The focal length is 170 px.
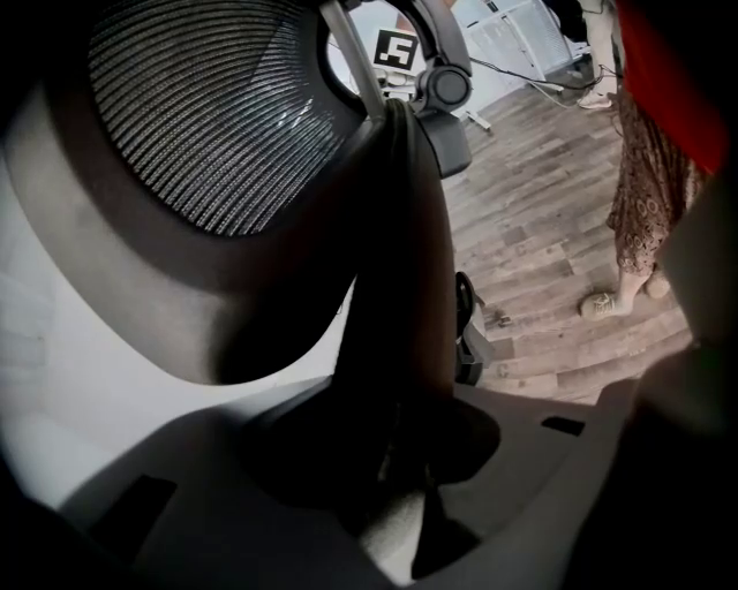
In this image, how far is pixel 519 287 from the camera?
2.436 feet

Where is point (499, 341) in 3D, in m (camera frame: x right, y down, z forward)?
(0.666, 0.243, 0.744)

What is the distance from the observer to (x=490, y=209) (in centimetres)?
98.7

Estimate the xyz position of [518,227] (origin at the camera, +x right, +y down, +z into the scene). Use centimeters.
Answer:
(89.5, -39.6, 81.3)

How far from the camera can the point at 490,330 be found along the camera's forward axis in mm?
799

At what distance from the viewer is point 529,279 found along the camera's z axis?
0.708m

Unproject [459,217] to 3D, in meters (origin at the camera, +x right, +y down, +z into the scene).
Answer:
(0.690, -0.582, 1.170)

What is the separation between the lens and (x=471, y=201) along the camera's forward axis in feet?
3.704

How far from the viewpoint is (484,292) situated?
88.5 cm

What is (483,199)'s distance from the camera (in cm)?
104.5

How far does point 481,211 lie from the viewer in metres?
1.041

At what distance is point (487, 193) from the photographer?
103.4 cm
